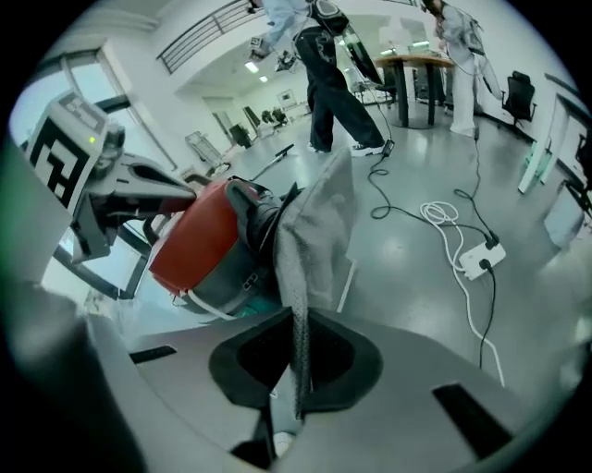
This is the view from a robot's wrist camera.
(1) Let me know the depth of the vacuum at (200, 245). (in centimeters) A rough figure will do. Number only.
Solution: 14
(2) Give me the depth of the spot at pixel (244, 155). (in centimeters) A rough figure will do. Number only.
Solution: 270
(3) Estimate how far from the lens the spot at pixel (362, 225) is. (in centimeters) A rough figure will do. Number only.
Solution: 56
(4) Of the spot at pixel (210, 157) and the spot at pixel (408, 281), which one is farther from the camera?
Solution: spot at pixel (210, 157)
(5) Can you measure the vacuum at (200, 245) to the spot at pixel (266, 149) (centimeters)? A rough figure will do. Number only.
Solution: 270
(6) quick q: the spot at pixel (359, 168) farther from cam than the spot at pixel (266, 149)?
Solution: no
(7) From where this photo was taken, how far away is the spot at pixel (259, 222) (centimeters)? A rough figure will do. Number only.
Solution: 15
